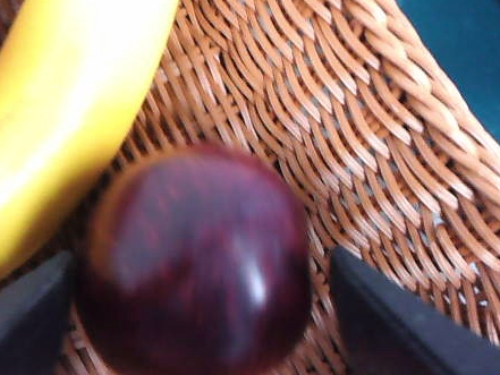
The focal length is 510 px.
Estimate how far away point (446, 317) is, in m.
0.088
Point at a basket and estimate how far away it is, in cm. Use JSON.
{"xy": [297, 65], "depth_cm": 15.9}
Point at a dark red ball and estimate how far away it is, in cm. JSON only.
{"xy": [193, 286], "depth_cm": 10.8}
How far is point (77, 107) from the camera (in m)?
0.134
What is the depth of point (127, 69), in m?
0.139
